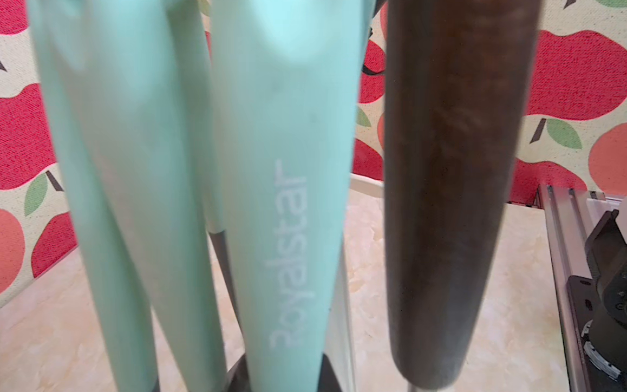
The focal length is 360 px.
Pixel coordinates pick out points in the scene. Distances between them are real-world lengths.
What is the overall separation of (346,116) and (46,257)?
0.701 meters

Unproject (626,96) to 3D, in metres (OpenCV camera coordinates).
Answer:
(0.453, -0.140, 0.561)

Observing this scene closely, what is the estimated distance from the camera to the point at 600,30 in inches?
20.72

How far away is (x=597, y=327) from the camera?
1.329 feet

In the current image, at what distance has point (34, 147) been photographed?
0.533m

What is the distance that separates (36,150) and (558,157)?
0.851m

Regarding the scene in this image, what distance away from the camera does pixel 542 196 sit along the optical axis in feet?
2.136

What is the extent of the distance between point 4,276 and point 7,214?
0.293 ft

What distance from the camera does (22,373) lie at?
42.9 cm

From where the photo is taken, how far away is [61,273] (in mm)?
562

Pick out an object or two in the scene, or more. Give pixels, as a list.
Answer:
- hanging mint-green handle [286, 183]

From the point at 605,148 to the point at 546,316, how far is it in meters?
0.306

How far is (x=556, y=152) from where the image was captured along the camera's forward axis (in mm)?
638

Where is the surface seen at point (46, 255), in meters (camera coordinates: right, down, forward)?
(-0.447, 0.092, 0.581)

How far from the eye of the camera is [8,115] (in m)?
0.492
